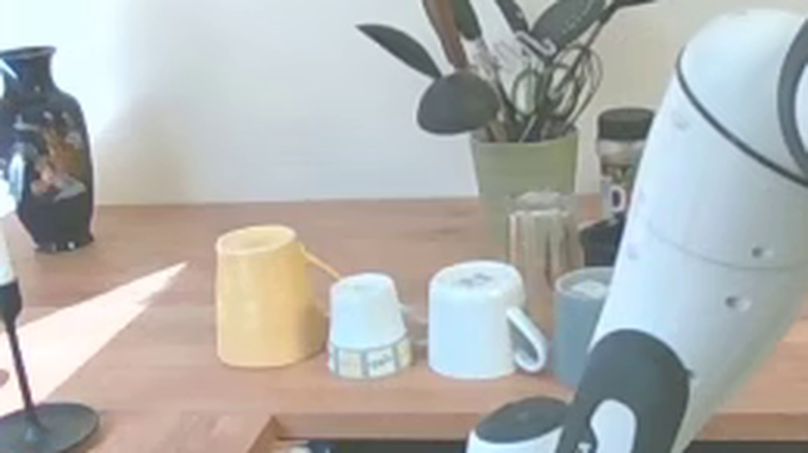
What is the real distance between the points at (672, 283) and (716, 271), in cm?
2.5
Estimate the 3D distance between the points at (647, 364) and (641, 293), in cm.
4.2
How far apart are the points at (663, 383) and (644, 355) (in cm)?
1.8
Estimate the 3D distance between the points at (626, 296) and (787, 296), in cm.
8.7
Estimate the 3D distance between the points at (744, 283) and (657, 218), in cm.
5.9
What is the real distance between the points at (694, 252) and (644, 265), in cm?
3.3
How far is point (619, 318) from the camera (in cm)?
68.3
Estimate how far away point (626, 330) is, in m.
0.672
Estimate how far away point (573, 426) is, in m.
0.823
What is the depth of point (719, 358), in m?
0.656
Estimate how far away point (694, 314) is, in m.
0.656
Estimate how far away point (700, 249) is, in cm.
64.8
